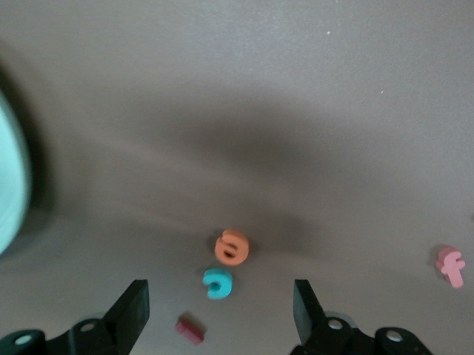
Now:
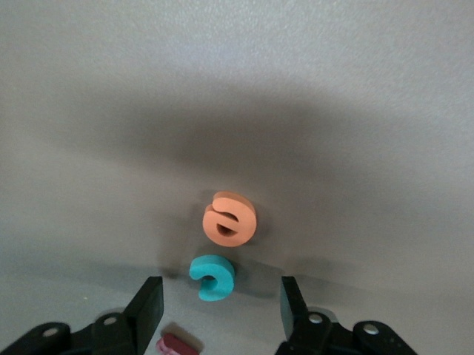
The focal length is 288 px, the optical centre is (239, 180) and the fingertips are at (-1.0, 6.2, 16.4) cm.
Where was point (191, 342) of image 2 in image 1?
[200, 326]
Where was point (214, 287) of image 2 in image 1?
[218, 290]
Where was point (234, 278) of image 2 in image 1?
[232, 283]
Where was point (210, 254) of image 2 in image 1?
[218, 267]
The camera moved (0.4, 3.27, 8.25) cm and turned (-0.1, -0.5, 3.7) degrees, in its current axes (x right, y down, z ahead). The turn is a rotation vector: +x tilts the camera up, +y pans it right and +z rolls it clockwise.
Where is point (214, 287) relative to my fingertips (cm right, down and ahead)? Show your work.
Same point in image 1: (218, 290)
Lens distortion: small
Corrected for the turn = (218, 290) rotated by (0.1, 0.5, -3.7) degrees = (228, 290)
Parallax in x = 228 - 214 = 14 px
Pixels from centre = 228 - 239 = -11 px
Depth = (focal length · move right - pixels from centre · move ahead) / parallax = (288 · 0.4 - (-11) · 8.25) / 14 = (115.2 - (-90.75)) / 14 = 205.95 / 14 = 14.7 cm
Right of the camera = (x - centre x) · depth / focal length = (214 - 239) · 14.7 / 288 = -1.3 cm
Down from the camera = (y - centre y) · depth / focal length = (287 - 180) · 14.7 / 288 = 5.5 cm
Offset = (right, down, depth) - fingertips = (-1.3, 5.5, 14.7) - (-1.0, 6.2, 16.4) = (-0.3, -0.7, -1.7) cm
Between the fingers? yes
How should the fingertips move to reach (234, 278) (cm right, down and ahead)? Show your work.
Same point in image 1: (232, 283)
Lens distortion: small
Corrected for the turn = (232, 283) rotated by (0.1, 0.5, -3.7) degrees = (241, 283)
Parallax in x = 241 - 234 = 7 px, too small to triangulate
Depth by eye ≈ 15.2 cm
Right of the camera = (x - centre x) · depth / focal length = (234 - 239) · 15.2 / 288 = -0.3 cm
Down from the camera = (y - centre y) · depth / focal length = (278 - 180) · 15.2 / 288 = 5.2 cm
Offset = (right, down, depth) - fingertips = (-0.3, 5.2, 15.2) - (-1.0, 6.2, 16.4) = (0.7, -1.0, -1.2) cm
Between the fingers? maybe
